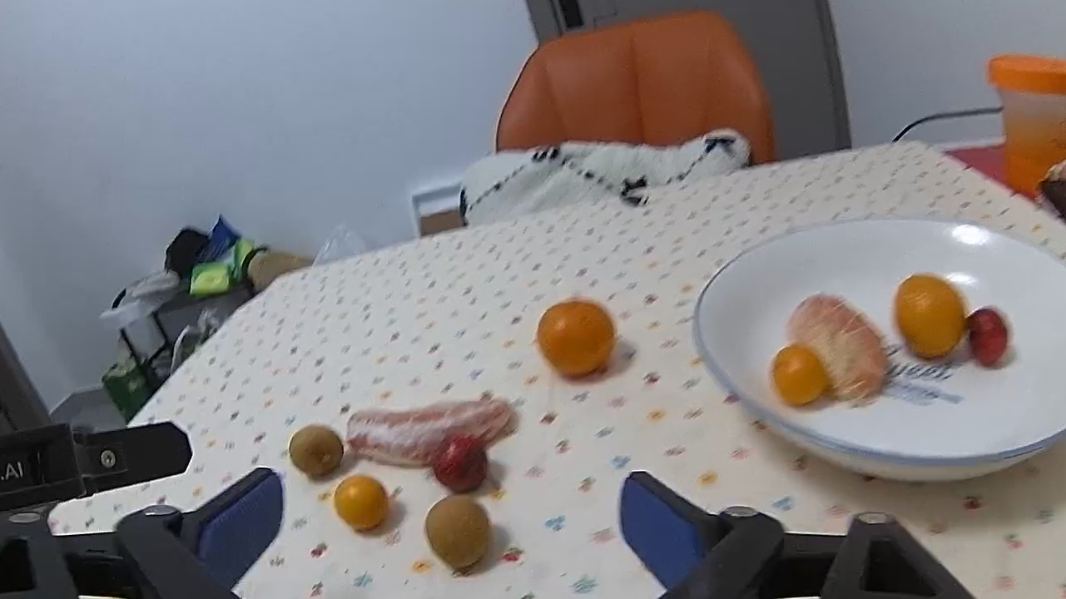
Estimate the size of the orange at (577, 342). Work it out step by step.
Physical size ≈ 4.2 cm
Edge pixels: (577, 299), (577, 380)
Apparent size = 380 - 299 = 81 px
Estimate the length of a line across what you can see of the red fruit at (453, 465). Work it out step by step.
Physical size ≈ 2.4 cm
Edge pixels: (430, 465), (488, 465)
Apparent size = 488 - 430 = 58 px
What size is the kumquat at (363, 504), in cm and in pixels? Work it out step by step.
Physical size ≈ 2.6 cm
Edge pixels: (342, 480), (383, 526)
Apparent size = sqrt((383 - 342)^2 + (526 - 480)^2) = 62 px
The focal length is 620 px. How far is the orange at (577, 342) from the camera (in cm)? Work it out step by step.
Distance from the camera = focal length * physical size / apparent size = 620 * 4.2 / 81 = 32.1 cm
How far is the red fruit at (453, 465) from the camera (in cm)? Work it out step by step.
Distance from the camera = focal length * physical size / apparent size = 620 * 2.4 / 58 = 25.7 cm
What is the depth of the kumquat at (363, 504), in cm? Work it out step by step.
Distance from the camera = focal length * physical size / apparent size = 620 * 2.6 / 62 = 26.0 cm
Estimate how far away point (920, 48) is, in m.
0.978
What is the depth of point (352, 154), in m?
1.832
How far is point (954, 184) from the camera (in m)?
0.374
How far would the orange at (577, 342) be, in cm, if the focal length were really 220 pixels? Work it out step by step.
Distance from the camera = focal length * physical size / apparent size = 220 * 4.2 / 81 = 11.4 cm
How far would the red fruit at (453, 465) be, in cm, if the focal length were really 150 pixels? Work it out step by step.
Distance from the camera = focal length * physical size / apparent size = 150 * 2.4 / 58 = 6.2 cm
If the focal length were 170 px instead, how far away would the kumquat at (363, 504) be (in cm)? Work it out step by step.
Distance from the camera = focal length * physical size / apparent size = 170 * 2.6 / 62 = 7.1 cm
